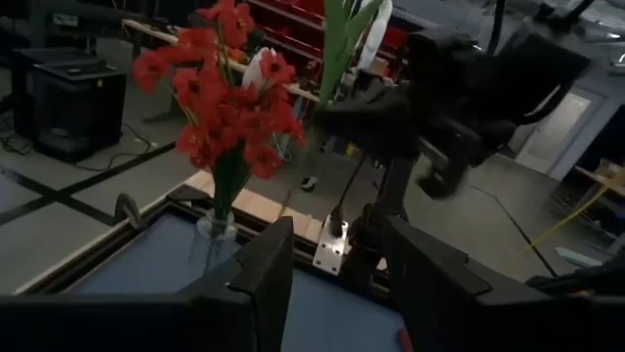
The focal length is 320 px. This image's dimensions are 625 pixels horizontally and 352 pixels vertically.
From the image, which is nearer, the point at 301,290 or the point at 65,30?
the point at 301,290

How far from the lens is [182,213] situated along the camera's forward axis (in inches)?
23.23

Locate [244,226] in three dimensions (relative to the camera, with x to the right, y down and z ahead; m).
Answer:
(-0.137, 0.093, 0.620)

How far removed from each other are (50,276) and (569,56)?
1.933 feet

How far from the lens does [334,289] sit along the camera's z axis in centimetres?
56.2

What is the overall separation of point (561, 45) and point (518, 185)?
590.0 cm

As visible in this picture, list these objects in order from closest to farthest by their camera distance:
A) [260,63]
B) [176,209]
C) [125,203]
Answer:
[260,63], [125,203], [176,209]

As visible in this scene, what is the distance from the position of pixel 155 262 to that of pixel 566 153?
6101mm

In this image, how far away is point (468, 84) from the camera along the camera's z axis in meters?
0.269

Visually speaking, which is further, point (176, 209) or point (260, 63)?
point (176, 209)

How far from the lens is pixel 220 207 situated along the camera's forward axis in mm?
396

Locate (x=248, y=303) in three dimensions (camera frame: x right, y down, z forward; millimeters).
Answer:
(-12, 23, 57)

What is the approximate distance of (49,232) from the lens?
1.494 meters

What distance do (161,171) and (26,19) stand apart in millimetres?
1949

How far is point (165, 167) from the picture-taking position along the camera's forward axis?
92.63 inches

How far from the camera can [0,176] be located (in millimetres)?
1695

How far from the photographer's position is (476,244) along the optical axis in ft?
9.913
